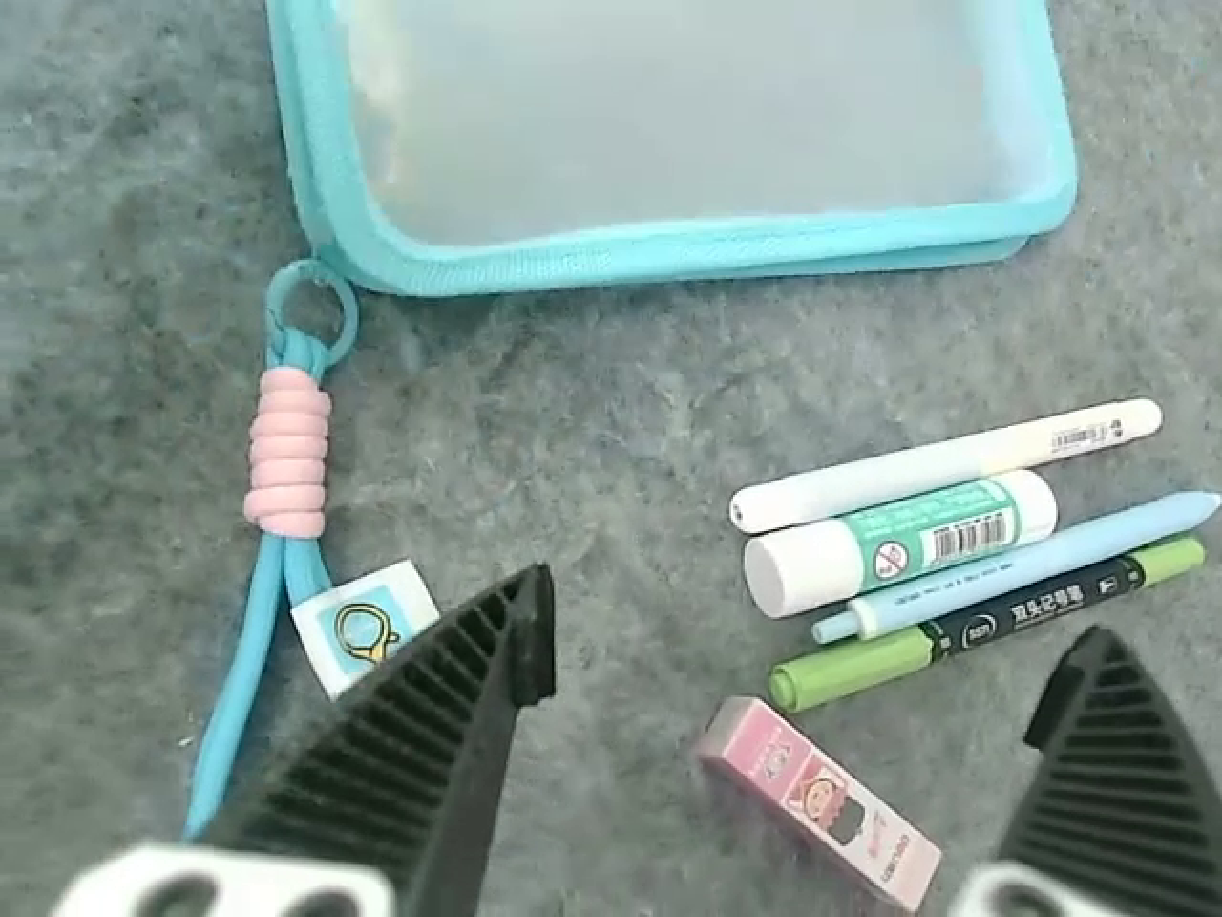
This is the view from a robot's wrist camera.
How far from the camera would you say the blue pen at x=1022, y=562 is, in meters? The depth is 0.225 m.
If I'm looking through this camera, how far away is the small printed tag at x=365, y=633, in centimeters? It's roughly 18.1 cm from the lens.
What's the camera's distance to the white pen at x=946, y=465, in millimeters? 224 mm or so.
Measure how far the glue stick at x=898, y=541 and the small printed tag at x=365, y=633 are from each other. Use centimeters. Just about 12.4 cm.
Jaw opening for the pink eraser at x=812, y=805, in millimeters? It's about 17 mm across.
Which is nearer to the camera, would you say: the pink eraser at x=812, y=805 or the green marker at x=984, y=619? That would be the pink eraser.
